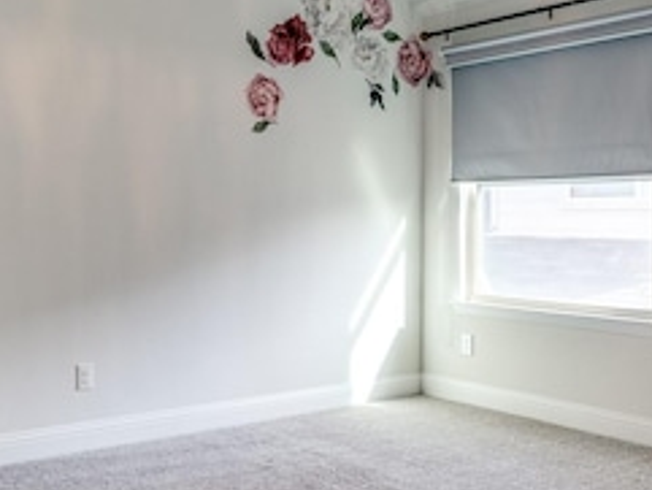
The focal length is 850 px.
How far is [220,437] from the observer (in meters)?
4.05

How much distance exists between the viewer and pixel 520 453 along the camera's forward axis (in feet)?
13.1

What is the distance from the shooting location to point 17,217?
11.4 ft

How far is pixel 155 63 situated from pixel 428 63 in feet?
5.95

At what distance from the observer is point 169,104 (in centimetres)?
396

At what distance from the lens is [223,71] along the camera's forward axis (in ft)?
13.7

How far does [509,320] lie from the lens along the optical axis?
475 centimetres

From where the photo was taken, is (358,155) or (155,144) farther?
(358,155)

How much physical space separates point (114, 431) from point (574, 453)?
2064mm

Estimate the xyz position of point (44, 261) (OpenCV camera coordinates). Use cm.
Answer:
(-123, 7, 355)

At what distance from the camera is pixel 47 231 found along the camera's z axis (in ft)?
11.7

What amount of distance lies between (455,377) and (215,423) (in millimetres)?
1522

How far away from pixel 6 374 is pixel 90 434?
1.63 ft

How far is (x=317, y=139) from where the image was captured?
4601 mm

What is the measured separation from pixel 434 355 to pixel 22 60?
290 cm

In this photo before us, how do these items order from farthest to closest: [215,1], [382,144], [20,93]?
1. [382,144]
2. [215,1]
3. [20,93]

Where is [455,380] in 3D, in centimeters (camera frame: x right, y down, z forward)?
(70, 76, 500)

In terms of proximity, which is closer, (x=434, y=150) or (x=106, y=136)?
(x=106, y=136)

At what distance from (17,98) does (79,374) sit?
125cm

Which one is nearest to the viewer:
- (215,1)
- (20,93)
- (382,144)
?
(20,93)

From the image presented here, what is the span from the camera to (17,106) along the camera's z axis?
345cm

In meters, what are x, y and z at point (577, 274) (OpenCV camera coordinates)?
(1.24, 0.15, 4.59)

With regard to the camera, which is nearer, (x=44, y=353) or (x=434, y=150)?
(x=44, y=353)
